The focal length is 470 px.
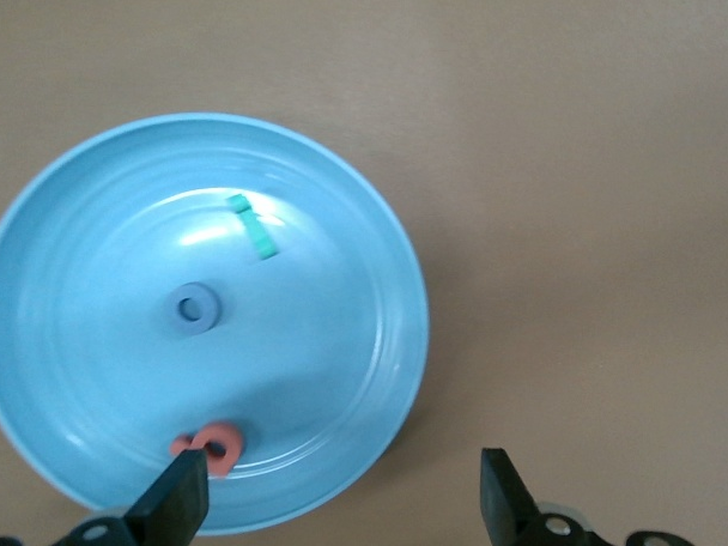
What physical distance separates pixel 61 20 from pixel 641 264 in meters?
0.318

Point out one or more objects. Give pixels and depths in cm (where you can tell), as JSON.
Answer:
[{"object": "blue plate", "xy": [96, 205], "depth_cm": 21.3}, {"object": "salmon letter", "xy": [212, 447]}]

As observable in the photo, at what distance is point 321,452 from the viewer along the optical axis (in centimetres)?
23.5

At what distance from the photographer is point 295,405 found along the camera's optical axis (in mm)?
237

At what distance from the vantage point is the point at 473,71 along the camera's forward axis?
9.39 inches

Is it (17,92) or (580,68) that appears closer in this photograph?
(17,92)

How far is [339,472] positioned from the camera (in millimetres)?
231

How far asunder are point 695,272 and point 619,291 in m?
0.050

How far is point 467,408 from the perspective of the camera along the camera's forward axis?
25.7 centimetres

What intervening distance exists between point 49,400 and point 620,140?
0.318 metres

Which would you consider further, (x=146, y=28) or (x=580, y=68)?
(x=580, y=68)

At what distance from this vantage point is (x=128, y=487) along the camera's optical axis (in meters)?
0.222

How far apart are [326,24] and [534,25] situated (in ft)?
0.354

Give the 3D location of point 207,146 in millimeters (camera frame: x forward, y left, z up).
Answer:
(212, 70, 57)

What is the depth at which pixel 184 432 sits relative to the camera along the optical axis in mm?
231

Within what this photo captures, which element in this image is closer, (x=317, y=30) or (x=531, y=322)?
(x=317, y=30)

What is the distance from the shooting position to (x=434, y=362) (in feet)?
0.826

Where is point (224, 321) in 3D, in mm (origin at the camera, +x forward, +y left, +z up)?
(229, 69, -24)
